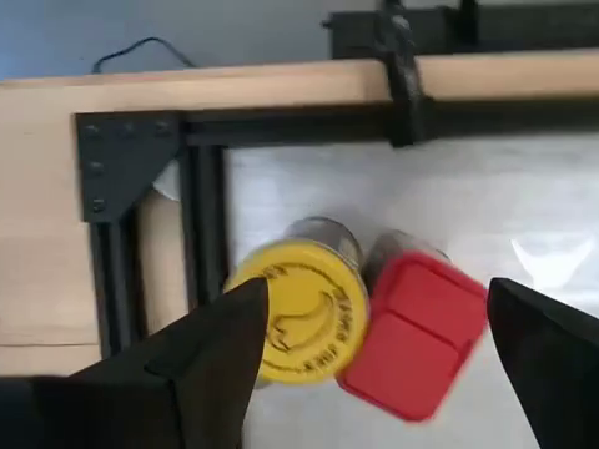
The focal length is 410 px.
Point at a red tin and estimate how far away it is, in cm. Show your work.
Pixel: (412, 336)
Opposite edges: (379, 408), (451, 264)
Span in the image = sqrt((451 - 379)^2 + (408 - 264)^2) = 161 px
Real span: about 6.7 cm
Depth = focal length * real span / span in the image = 410 * 6.7 / 161 = 17.1 cm
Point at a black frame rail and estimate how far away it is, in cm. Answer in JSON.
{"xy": [207, 237], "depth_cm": 23.5}
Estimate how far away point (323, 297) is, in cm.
13.5
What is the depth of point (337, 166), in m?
0.242
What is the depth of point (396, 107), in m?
0.210
